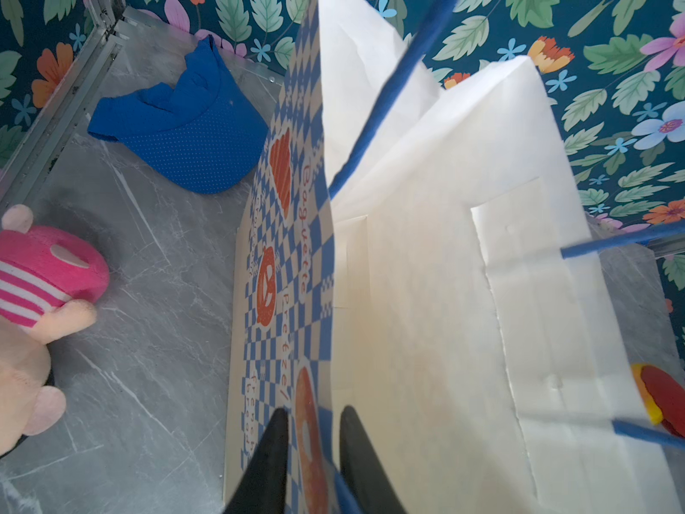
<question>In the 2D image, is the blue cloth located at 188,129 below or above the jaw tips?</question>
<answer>The blue cloth located at 188,129 appears above the jaw tips in the 2D image.</answer>
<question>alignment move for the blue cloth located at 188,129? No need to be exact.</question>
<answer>Correction is 15 centimetres to the left and 6 centimetres up.</answer>
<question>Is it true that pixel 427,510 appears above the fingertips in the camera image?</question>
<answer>No.</answer>
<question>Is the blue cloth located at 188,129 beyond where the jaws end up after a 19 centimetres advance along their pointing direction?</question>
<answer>Yes</answer>
